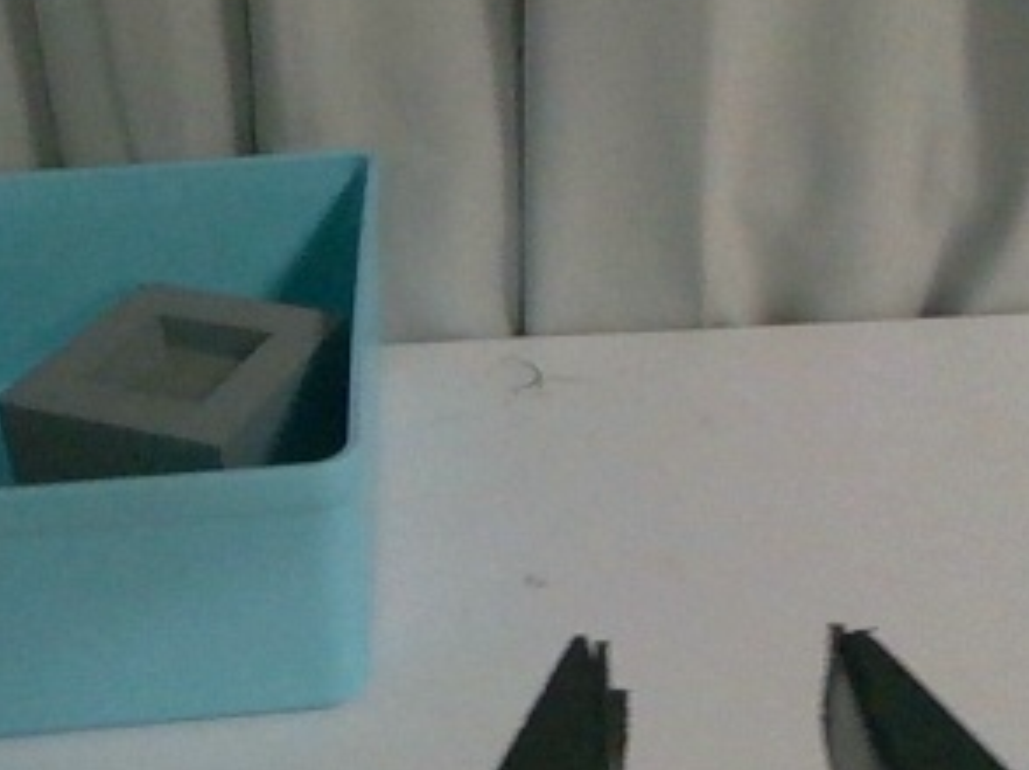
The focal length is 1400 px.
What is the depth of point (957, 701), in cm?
45.9
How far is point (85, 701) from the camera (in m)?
0.441
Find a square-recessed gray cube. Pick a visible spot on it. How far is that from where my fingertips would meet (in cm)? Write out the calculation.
Where the fingertips would meet: at (657, 666), depth ≈ 10.0 cm
Square-recessed gray cube: at (183, 379), depth ≈ 49.8 cm
Ahead = object depth − fingertip depth = 49.8 − 10.0 = 39.8 cm
Right of the fingertips ≈ -13.8 cm
Down from the fingertips ≈ -1.3 cm
Straight-line distance = √(ahead² + right² + down²) = √(39.8² + (-13.8)² + (-1.3)²) = 42.1 cm
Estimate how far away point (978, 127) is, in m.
0.629
